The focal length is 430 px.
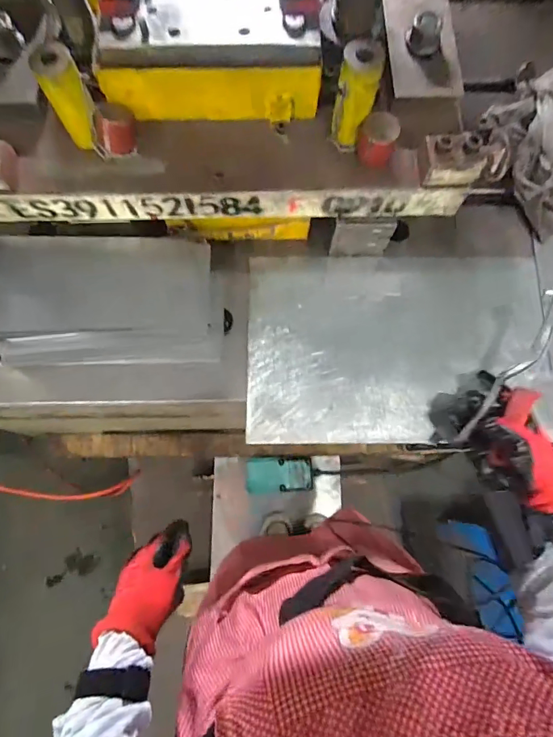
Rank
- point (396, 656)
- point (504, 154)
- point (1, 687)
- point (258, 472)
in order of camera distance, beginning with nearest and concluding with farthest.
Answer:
1. point (396, 656)
2. point (504, 154)
3. point (258, 472)
4. point (1, 687)

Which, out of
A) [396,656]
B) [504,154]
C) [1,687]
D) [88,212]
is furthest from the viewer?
[1,687]

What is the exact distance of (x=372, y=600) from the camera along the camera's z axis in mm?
392

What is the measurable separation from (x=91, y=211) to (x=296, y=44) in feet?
0.954

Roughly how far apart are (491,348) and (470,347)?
0.026 meters

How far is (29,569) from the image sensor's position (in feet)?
4.908

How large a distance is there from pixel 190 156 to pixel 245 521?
1.119 m

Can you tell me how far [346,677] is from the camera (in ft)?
0.712

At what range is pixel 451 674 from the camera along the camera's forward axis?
0.209m

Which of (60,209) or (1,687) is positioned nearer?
(60,209)

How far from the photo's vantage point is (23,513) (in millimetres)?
1506

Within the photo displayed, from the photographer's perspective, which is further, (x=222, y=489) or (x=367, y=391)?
(x=222, y=489)

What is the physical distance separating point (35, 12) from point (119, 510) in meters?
1.446

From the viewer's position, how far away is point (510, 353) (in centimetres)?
57.8

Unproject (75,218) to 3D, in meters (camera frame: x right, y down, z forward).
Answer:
(-0.250, -0.186, 0.531)

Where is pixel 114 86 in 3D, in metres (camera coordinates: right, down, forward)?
(-0.172, -0.300, 0.455)

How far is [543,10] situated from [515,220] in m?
0.418

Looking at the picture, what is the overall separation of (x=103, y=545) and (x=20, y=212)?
1.360m

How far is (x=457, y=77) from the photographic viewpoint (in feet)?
1.622

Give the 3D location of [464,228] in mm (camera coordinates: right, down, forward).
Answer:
(273, -203, 622)

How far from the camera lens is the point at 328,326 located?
0.589 m

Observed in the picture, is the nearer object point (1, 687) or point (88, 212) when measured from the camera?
point (88, 212)

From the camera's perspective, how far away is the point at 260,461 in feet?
4.125
